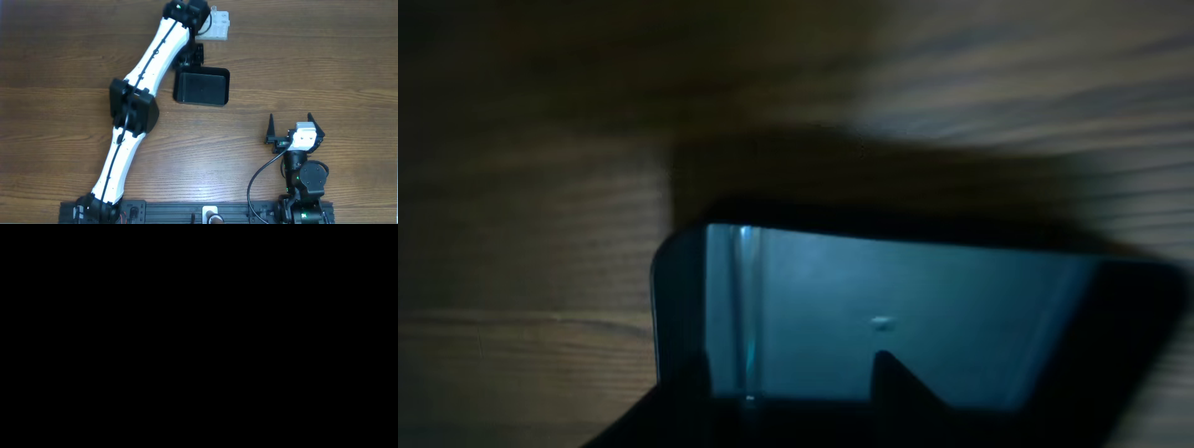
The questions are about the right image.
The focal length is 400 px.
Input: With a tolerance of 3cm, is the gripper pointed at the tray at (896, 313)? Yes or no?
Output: no
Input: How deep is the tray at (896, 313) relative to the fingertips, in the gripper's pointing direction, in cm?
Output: It's 7.8cm.
